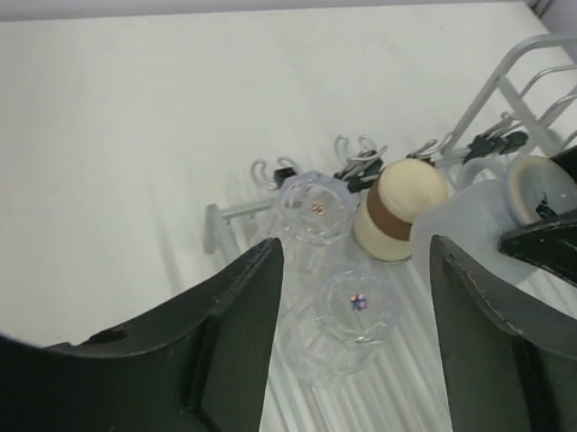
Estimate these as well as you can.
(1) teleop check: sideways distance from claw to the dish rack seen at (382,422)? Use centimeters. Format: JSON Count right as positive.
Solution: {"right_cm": 2.6}
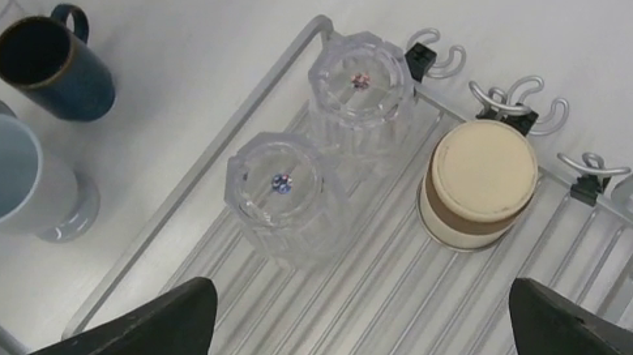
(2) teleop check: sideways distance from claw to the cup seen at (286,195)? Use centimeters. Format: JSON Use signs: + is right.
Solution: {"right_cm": -4.9}
